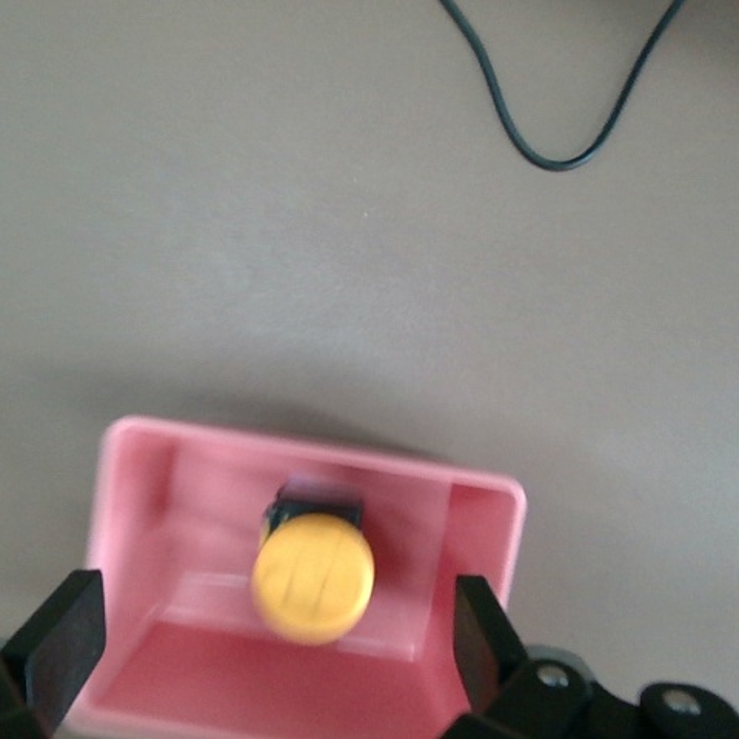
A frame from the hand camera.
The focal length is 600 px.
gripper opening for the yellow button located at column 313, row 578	4 centimetres.
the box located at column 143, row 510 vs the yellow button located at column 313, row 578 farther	The box.
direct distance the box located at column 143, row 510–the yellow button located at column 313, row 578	8 centimetres.
